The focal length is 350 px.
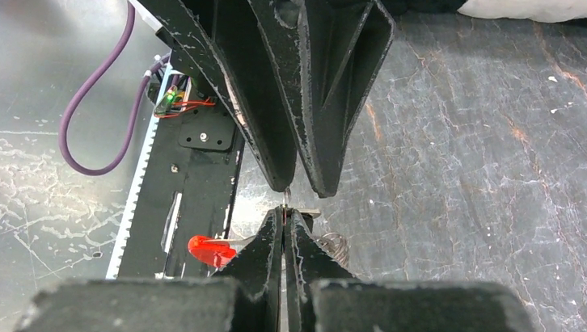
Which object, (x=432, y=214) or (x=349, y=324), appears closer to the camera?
(x=349, y=324)

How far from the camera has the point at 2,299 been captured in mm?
385

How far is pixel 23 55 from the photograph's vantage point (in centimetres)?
51.1

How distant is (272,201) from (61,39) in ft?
1.35

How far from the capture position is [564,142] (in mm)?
418

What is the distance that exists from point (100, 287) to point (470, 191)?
0.43 meters

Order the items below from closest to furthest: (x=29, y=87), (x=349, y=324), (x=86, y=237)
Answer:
1. (x=349, y=324)
2. (x=86, y=237)
3. (x=29, y=87)

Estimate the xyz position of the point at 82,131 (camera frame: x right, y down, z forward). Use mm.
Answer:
(-282, -46, 461)

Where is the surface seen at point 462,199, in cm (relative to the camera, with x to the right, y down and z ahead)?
(19.3, 3.9, 40.0)

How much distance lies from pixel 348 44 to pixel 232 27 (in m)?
0.04

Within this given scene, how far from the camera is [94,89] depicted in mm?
486

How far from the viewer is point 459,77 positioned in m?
0.46

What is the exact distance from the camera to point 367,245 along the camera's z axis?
38.8 cm

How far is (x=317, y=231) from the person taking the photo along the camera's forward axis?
0.40m

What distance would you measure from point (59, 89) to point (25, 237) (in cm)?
20.9

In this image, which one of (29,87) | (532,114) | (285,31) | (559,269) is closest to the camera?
(285,31)

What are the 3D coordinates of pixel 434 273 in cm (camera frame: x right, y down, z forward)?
(15.2, 11.6, 37.3)

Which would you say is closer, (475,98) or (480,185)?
(480,185)

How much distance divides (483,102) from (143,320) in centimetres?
49.4

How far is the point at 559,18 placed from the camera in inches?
16.73

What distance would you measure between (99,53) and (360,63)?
482mm

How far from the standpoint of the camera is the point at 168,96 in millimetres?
461
